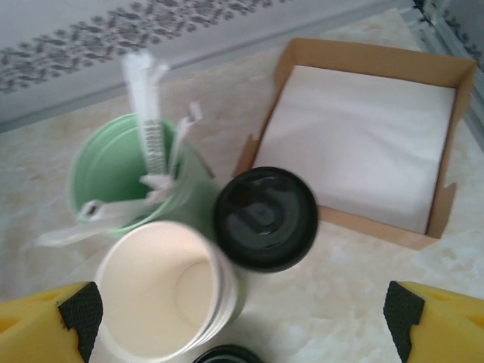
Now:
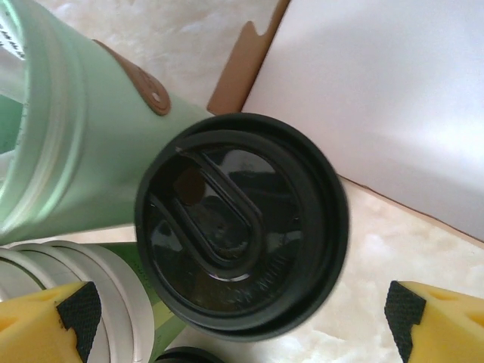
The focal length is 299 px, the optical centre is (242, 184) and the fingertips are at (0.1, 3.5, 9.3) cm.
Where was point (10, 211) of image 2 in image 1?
[162, 211]
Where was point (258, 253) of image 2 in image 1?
[281, 220]
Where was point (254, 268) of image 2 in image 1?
[279, 227]
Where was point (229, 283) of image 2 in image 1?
[269, 236]
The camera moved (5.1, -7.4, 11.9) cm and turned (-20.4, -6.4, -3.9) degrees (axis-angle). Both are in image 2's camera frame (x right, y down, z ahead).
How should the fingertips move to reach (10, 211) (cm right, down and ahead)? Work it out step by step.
Match in image 1: (162, 211)
Lens distortion: small
With the camera's turn undone = (162, 211) rotated by (20.4, 6.4, 3.9) degrees = (197, 99)
Parallax in x = 197 - 10 = 187 px
Pixels from centre = 197 - 242 = -45 px
Depth = (focal length * move right - pixels from centre * move ahead) / parallax = (299 * 5.1 - (-45) * 11.9) / 187 = (1524.9 - (-535.5)) / 187 = 2060.4 / 187 = 11.0 cm
Right of the camera = (x - centre x) * depth / focal length = (10 - 242) * 11.0 / 299 = -8.5 cm
Down from the camera = (y - centre y) * depth / focal length = (211 - 184) * 11.0 / 299 = 1.0 cm
From the fingertips = (right, down, depth) - fingertips = (-8.5, 1.0, 11.0) - (0.1, 3.5, 9.3) = (-8.6, -2.5, 1.7) cm
Is that point where the fingertips would close? no
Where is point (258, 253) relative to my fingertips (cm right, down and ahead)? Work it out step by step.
Match in image 1: (281, 220)
Lens distortion: small
With the camera's turn undone = (281, 220) rotated by (20.4, 6.4, 3.9) degrees = (318, 116)
Parallax in y = 116 - 253 = -137 px
Pixels from centre = 116 - 184 = -68 px
Depth = (focal length * move down - pixels from centre * move ahead) / parallax = (299 * (-7.4) - (-68) * 11.9) / (-137) = (-2212.6 - (-809.2)) / (-137) = -1403.4 / (-137) = 10.2 cm
Right of the camera = (x - centre x) * depth / focal length = (258 - 242) * 10.2 / 299 = 0.5 cm
Down from the camera = (y - centre y) * depth / focal length = (253 - 184) * 10.2 / 299 = 2.4 cm
From the fingertips = (right, down, depth) - fingertips = (0.5, 2.4, 10.2) - (0.1, 3.5, 9.3) = (0.4, -1.1, 0.9) cm
Is that point where the fingertips would close? maybe
